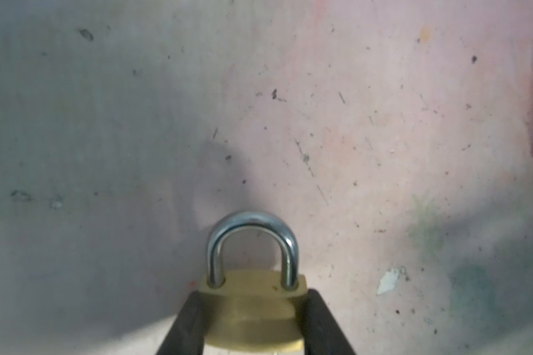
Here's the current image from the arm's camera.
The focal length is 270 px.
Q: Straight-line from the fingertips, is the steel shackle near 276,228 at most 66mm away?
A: Yes.
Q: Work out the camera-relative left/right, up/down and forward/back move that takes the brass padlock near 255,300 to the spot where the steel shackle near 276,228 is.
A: Right by 7mm; up by 21mm; back by 0mm.
